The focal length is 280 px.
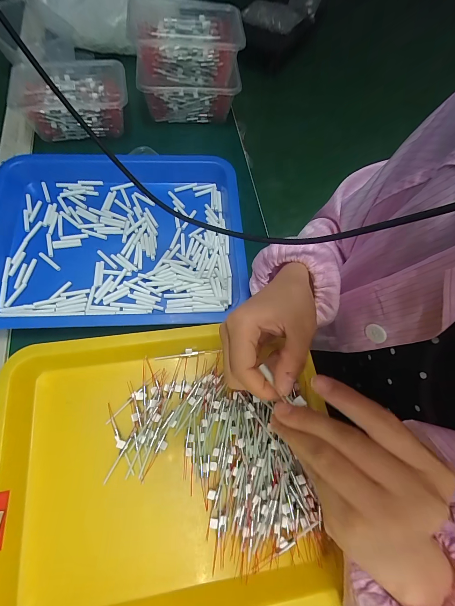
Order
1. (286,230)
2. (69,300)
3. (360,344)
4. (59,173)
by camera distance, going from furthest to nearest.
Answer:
(286,230) → (59,173) → (69,300) → (360,344)

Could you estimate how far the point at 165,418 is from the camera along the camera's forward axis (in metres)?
0.29

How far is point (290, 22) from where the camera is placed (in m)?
1.77

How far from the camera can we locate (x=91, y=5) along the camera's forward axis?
533mm

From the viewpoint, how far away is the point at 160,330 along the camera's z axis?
1.009ft

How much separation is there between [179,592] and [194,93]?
2.110 feet

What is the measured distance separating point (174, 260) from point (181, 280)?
0.03 m

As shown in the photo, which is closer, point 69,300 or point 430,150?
point 430,150

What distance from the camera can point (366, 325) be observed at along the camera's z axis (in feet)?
0.93

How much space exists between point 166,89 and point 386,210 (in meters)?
0.39

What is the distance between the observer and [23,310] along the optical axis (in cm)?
31.5

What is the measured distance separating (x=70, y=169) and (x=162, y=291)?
9.24 inches

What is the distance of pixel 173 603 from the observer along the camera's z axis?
21.7 centimetres

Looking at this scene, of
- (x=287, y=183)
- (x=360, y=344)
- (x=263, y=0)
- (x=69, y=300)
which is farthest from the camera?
(x=263, y=0)

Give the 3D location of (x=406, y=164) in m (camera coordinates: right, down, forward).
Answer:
(0.153, -0.118, 0.260)

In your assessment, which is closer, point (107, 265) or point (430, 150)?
point (430, 150)

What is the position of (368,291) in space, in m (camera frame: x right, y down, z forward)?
(0.130, -0.009, 0.270)

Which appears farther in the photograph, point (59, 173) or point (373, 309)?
point (59, 173)

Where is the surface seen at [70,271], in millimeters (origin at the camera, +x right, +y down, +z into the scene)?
(-207, -39, 350)

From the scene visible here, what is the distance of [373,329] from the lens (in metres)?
0.28

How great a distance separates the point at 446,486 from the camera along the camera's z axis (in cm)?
14.6

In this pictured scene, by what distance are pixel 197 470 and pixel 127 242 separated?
0.30 metres

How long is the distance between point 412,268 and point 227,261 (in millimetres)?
207
